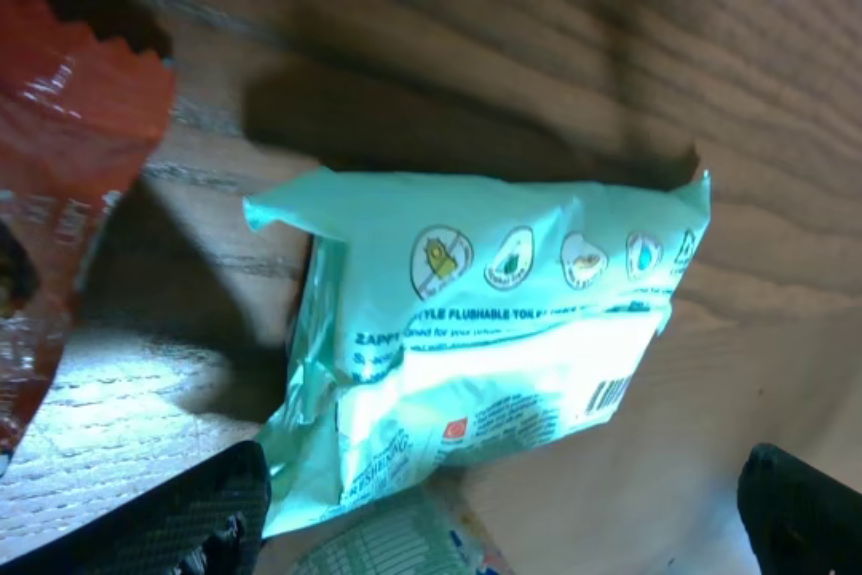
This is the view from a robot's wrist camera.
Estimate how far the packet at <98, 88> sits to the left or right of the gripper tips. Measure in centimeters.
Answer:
My estimate is 5.2 centimeters to the left.
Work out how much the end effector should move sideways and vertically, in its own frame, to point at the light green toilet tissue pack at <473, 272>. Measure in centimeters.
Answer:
Move 0.4 centimeters to the left and 3.3 centimeters up.
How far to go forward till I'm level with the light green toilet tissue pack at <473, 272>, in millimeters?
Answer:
Something like 17 millimeters.
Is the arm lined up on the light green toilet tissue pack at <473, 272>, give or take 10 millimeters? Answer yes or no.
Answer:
No
